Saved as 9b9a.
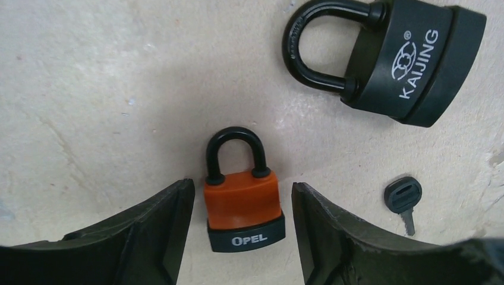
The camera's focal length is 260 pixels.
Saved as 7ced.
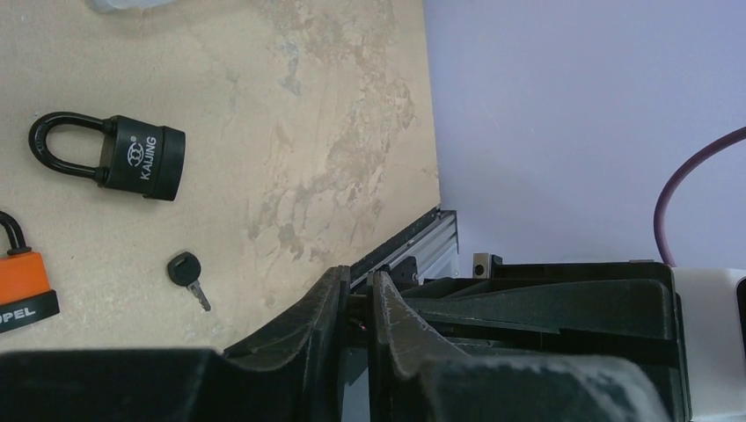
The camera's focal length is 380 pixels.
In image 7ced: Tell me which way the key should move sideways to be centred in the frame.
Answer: right
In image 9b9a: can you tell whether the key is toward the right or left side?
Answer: right
